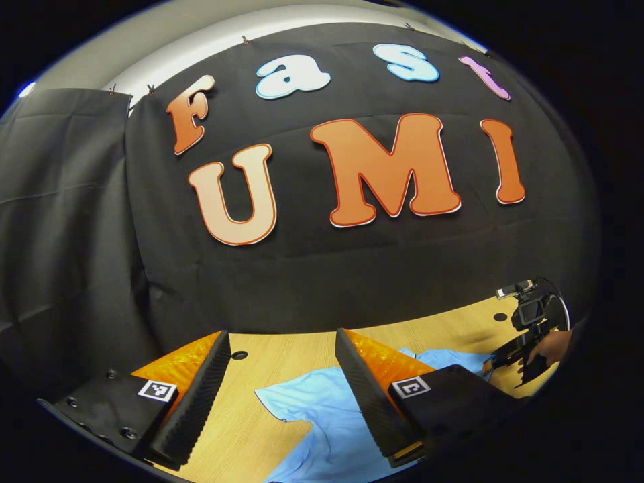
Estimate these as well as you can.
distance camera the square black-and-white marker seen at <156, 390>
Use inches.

1.9 in

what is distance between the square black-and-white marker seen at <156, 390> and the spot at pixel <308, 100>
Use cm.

69.5 cm

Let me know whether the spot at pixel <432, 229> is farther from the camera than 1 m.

Nope

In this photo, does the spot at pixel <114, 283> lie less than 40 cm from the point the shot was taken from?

Nope

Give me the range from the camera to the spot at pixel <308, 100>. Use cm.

49.3 cm

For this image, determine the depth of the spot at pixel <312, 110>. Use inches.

19.7 in

